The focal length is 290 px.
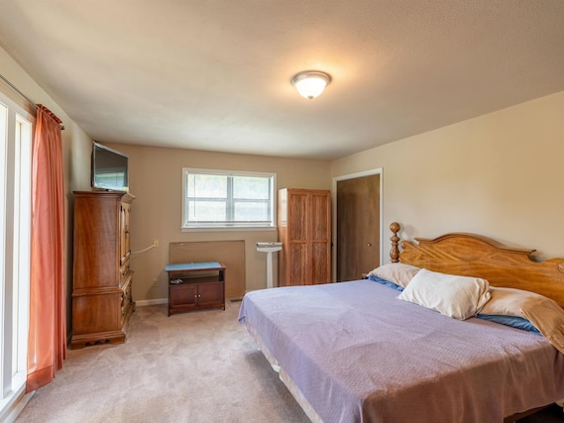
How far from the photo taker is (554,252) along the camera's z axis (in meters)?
2.44

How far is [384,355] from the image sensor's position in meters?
1.72

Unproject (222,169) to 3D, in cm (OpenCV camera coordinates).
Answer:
(-99, -69, 476)

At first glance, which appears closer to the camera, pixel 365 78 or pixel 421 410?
pixel 421 410

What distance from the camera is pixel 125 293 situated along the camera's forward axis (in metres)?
3.49

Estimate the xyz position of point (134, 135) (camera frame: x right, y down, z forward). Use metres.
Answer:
(-1.94, -1.00, 3.73)

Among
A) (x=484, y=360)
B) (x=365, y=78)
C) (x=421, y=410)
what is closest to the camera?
(x=421, y=410)

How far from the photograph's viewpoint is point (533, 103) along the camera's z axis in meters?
2.58

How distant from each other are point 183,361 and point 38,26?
2.76 m

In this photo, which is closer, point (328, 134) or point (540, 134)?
point (540, 134)

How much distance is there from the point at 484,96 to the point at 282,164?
3211mm

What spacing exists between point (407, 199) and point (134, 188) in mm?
3929

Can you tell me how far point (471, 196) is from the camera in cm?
309

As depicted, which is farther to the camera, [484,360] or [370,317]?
[370,317]

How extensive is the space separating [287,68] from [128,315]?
3.50 metres

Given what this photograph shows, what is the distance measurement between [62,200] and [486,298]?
12.1ft

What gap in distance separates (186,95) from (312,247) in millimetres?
3193

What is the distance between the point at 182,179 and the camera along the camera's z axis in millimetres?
4538

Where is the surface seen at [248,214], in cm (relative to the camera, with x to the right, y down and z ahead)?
(-59, 5, 500)

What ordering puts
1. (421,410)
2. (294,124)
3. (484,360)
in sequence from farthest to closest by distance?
(294,124) > (484,360) > (421,410)

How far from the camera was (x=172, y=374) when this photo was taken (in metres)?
2.51

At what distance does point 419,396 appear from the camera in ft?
4.71

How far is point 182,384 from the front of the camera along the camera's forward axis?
93.0 inches
